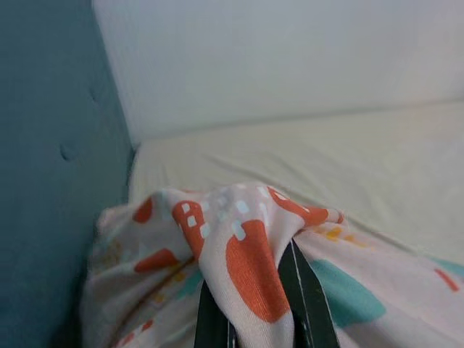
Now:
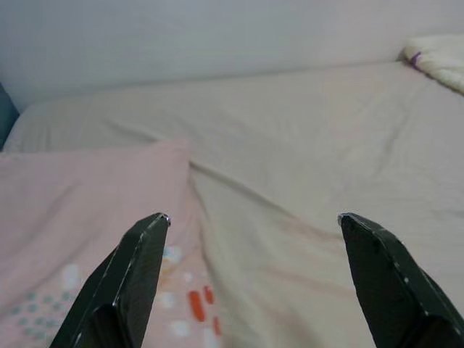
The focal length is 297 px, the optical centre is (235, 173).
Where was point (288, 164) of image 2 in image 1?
[385, 198]
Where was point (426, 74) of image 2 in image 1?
out of view
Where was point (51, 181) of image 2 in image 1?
hidden
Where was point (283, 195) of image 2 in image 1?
[386, 228]
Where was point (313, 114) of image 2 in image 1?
[400, 151]
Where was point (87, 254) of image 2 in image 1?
hidden
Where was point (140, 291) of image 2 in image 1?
on the gripper
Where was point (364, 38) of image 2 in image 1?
[444, 75]
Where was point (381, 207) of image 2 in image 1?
out of view
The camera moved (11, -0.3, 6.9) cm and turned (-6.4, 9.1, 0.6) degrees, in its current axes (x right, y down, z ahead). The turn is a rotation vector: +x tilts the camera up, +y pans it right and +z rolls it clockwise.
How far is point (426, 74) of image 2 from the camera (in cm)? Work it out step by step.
Match in image 1: out of view, so can't triangulate
Depth ≈ 97.9 cm
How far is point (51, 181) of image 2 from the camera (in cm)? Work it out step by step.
Match in image 1: hidden, so can't triangulate
Depth ≈ 40.1 cm
